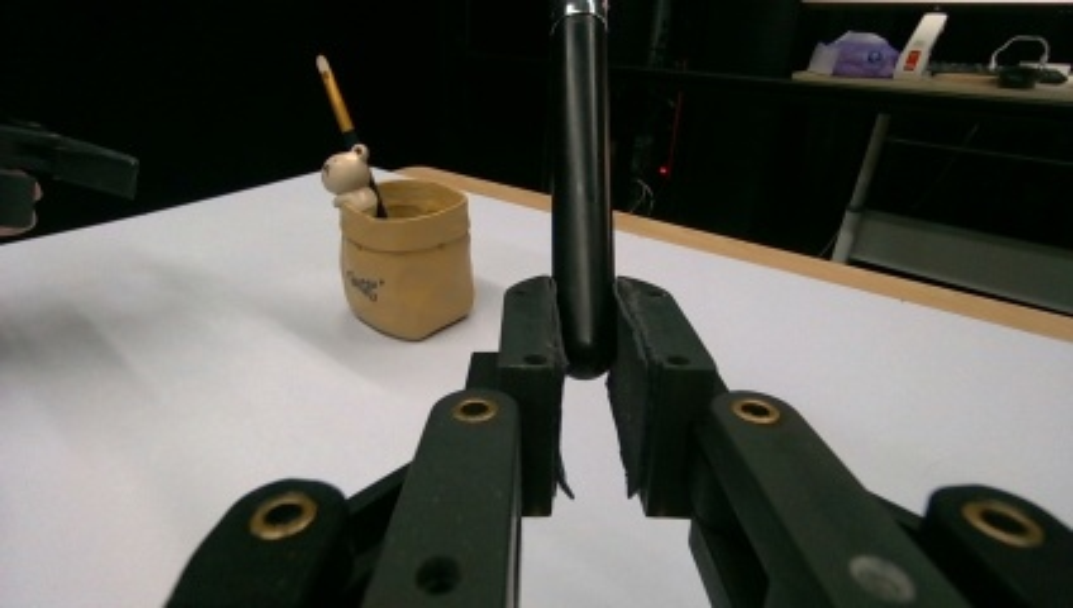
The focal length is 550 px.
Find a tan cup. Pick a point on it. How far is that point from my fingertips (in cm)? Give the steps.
Where the fingertips would meet: at (578, 336), depth ≈ 11.2 cm
Tan cup: at (403, 257), depth ≈ 30.2 cm
Ahead = object depth - fingertip depth = 30.2 - 11.2 = 19.0 cm
Right of the fingertips ≈ -8.1 cm
Down from the fingertips ≈ -3.2 cm
Distance = √(ahead² + right² + down²) = √(19.0² + (-8.1)² + (-3.2)²) = 20.9 cm
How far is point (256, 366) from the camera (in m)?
0.303
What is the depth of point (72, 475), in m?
0.232
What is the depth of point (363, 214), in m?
0.297
